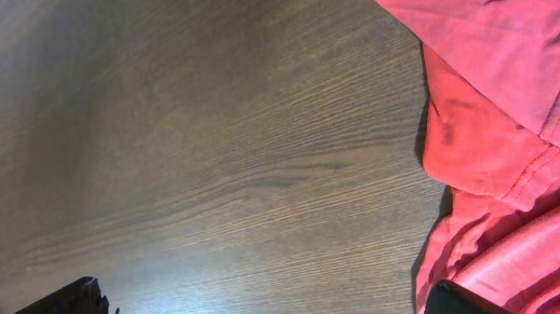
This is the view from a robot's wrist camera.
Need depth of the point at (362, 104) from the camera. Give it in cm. Around 28.6cm
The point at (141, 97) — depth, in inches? Around 14.3in
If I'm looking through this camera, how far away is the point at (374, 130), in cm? Around 28.5cm
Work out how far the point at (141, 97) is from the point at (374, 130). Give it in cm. Around 23.7cm
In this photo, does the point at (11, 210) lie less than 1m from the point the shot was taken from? Yes
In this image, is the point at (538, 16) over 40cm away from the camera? No
